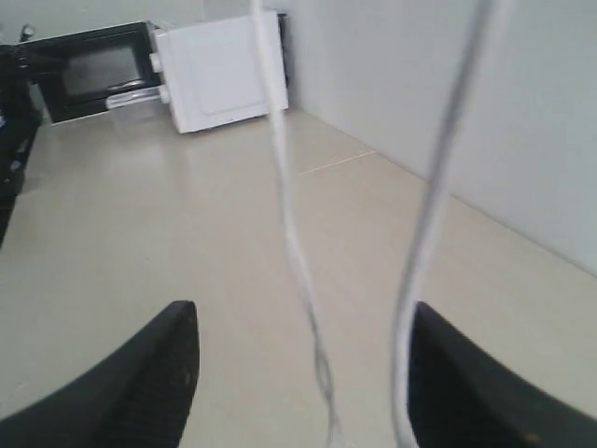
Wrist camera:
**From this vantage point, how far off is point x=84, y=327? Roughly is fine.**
Seen from the camera, point x=84, y=327 lies at a depth of 59 cm.

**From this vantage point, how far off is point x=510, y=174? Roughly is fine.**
Seen from the camera, point x=510, y=174 lies at a depth of 63 cm.

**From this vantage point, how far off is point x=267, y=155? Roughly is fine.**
Seen from the camera, point x=267, y=155 lies at a depth of 103 cm.

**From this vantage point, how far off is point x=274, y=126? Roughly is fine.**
Seen from the camera, point x=274, y=126 lies at a depth of 116 cm.

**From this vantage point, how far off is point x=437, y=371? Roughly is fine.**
Seen from the camera, point x=437, y=371 lies at a depth of 9 cm.

